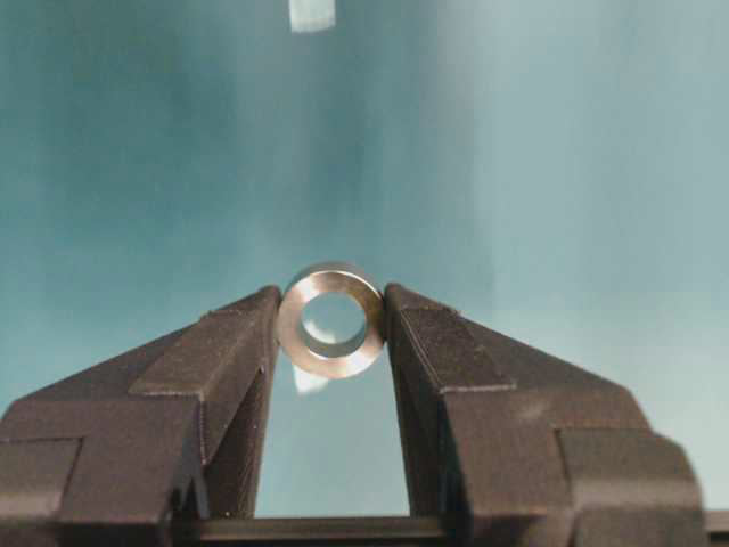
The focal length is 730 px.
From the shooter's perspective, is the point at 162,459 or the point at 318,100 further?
the point at 318,100

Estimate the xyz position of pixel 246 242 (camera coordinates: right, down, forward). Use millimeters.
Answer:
(-28, -7, 194)

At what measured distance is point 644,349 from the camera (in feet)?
0.656

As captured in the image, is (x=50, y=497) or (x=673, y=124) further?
(x=673, y=124)

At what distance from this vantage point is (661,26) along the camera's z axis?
194mm

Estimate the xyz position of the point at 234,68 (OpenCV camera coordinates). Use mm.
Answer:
(-31, -53, 191)

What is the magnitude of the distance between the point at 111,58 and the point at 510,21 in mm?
106

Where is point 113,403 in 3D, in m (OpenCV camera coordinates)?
(-0.026, 0.015, 0.080)

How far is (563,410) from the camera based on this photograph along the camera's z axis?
0.259 ft

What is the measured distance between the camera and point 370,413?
19.8cm

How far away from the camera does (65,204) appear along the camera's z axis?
0.192 m

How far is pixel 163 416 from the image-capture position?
78mm

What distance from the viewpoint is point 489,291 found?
7.77 inches

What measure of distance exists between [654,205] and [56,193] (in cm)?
16.1

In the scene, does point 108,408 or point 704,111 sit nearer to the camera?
point 108,408

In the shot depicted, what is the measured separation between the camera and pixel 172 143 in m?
0.192

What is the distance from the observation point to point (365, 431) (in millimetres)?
199

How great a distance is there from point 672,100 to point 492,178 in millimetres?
53

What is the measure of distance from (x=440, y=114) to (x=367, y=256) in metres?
0.043

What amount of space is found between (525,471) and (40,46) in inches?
6.80
